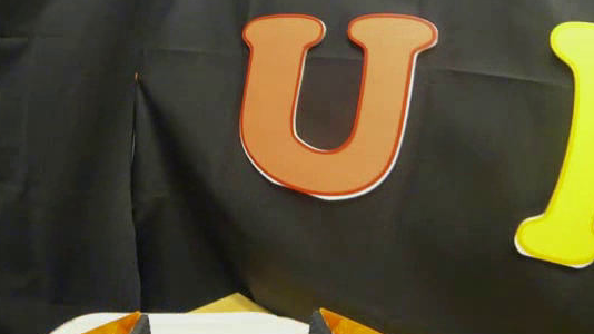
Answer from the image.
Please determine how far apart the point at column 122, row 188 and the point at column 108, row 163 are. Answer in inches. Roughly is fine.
Looks like 3 inches.
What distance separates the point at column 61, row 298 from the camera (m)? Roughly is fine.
Somewhere near 0.67 meters.
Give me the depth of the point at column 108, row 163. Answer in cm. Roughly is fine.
66 centimeters.
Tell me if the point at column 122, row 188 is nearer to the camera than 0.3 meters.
No.
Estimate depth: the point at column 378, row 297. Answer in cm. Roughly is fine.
It's roughly 45 centimeters from the lens.
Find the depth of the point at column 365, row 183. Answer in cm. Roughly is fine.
I'd estimate 45 centimeters.
